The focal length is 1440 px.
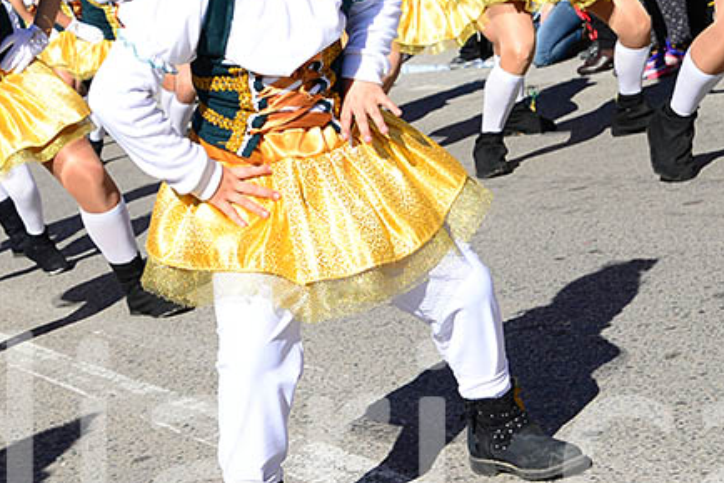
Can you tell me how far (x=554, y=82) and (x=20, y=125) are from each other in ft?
18.7

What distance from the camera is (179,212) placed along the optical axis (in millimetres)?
3341

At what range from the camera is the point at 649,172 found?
6.70m

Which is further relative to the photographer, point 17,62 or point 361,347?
point 17,62

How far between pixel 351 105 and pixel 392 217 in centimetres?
29

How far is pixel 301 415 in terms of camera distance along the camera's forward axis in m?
4.31

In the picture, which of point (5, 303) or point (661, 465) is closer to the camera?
point (661, 465)

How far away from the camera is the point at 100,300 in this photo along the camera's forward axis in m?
6.46

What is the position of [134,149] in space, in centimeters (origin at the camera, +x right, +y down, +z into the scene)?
(-50, -20, 316)

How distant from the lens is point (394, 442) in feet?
13.0

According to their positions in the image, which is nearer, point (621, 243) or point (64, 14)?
point (621, 243)

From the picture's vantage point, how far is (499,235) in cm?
616

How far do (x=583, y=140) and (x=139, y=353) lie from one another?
11.3ft

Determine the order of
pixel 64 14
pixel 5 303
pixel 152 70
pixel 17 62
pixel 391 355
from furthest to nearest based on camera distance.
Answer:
pixel 64 14, pixel 5 303, pixel 17 62, pixel 391 355, pixel 152 70

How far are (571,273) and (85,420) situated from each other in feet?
5.98

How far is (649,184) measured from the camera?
6.46m

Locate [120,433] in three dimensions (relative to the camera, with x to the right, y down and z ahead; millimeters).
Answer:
(-744, 596, 4447)

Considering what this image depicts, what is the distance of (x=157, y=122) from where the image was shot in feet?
10.3

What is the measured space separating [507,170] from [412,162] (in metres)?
4.11

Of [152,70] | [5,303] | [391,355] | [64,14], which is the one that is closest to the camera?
[152,70]

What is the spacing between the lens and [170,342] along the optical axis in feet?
17.8

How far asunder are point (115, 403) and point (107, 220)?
1.26 metres

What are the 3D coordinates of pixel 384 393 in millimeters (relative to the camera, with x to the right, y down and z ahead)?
(64, 454, 4375)
